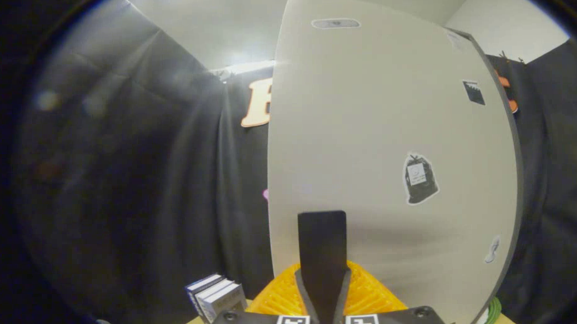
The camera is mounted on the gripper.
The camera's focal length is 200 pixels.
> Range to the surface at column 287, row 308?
Somewhere near 7.7 cm.
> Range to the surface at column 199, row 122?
Somewhere near 88.1 cm.
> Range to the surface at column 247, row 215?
Somewhere near 85.0 cm.
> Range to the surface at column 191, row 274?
Somewhere near 64.6 cm.
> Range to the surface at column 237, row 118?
Somewhere near 96.8 cm.
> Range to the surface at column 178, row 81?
Somewhere near 75.7 cm.
